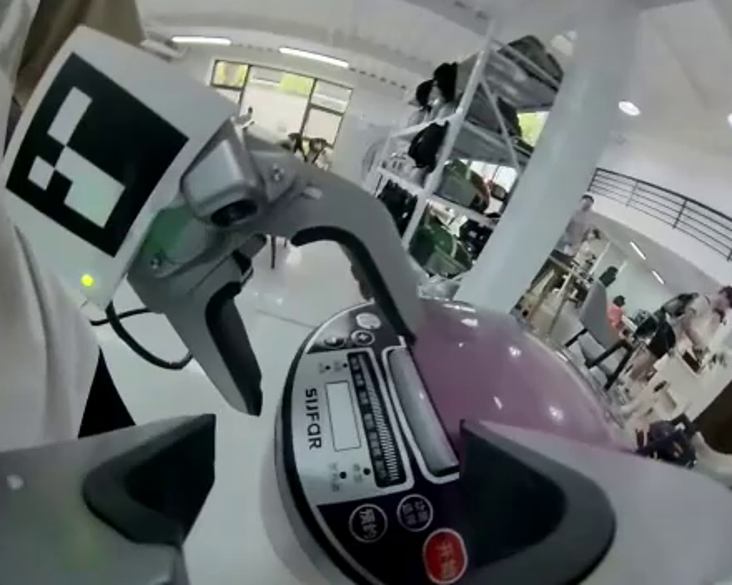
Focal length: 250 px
Question: Which is nearer in depth, the point at (x=117, y=158) or the panel @ (x=368, y=447)?
1. the panel @ (x=368, y=447)
2. the point at (x=117, y=158)
Answer: 2.

Question: Estimate how far from the lens the point at (x=318, y=306) is.
1. 104 cm
2. 208 cm
Answer: 2.

Question: What's the camera depth reading for the point at (x=366, y=137)?
1. 97 cm
2. 293 cm
3. 509 cm
4. 168 cm
Answer: 3.

Question: which is nearer, the point at (x=410, y=396) or the point at (x=455, y=176)
1. the point at (x=410, y=396)
2. the point at (x=455, y=176)
Answer: 1.

Question: What depth does the camera see the point at (x=408, y=218) at?
1. 938 cm
2. 492 cm
3. 258 cm
4. 135 cm
Answer: 4.

Question: I'd like the distance from the camera to the point at (x=489, y=250).
1. 475 cm
2. 132 cm
3. 251 cm
Answer: 2.

